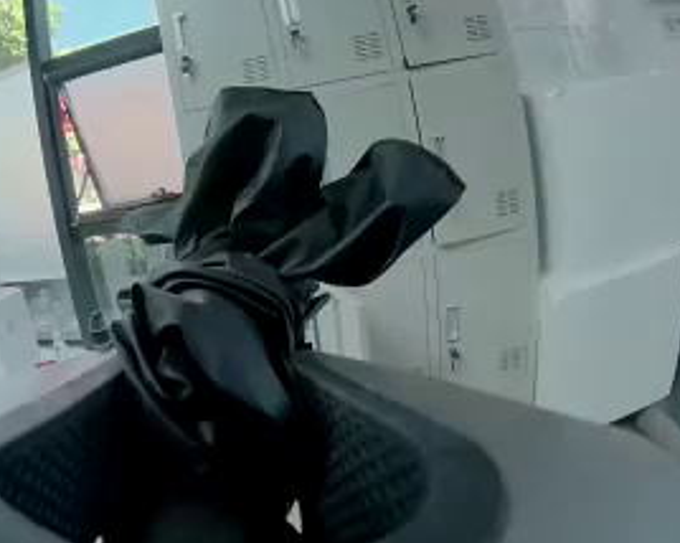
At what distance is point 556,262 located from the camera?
44.51 inches

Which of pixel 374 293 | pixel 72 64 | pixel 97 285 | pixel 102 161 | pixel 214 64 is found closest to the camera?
pixel 214 64

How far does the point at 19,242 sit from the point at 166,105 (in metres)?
1.266

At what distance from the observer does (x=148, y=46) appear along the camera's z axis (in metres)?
1.448

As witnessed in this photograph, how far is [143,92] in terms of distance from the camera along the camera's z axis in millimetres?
1596

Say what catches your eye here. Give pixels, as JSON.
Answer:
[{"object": "umbrella", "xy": [270, 222]}]

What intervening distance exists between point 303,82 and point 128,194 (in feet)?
4.377

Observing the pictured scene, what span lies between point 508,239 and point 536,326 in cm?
28.9

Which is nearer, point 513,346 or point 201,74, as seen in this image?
point 201,74

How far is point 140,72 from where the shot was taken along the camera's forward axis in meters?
1.558

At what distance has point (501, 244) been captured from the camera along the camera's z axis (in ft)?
3.631

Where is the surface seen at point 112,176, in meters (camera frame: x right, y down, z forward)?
(-1.183, -0.465, 1.733)

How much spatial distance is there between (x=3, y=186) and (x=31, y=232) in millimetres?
341

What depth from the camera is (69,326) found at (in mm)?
1939

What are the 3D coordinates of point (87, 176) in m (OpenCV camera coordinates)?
(-1.346, -0.467, 1.717)

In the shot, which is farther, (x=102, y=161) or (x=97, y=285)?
(x=97, y=285)

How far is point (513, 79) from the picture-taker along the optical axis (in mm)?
969

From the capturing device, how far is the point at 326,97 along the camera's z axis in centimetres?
93.6
